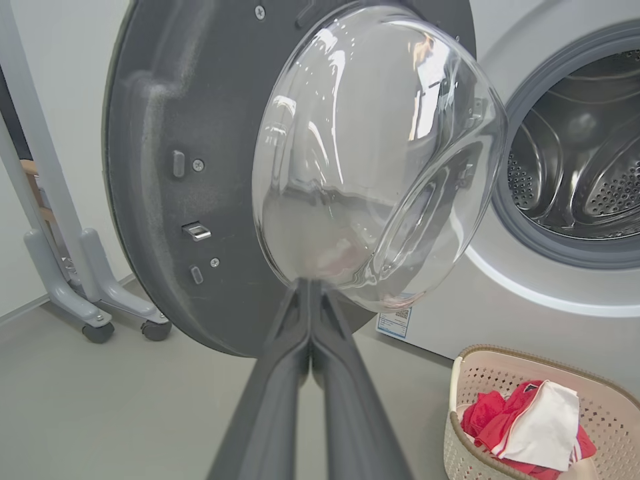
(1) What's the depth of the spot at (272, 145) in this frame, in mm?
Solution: 220 mm
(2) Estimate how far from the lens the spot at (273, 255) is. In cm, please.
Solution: 25.9 cm
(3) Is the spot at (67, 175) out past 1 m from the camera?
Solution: no
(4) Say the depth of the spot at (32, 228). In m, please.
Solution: 0.691 m
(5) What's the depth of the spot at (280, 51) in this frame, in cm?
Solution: 20.9 cm
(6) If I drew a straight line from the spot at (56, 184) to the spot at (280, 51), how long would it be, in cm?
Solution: 65.3 cm
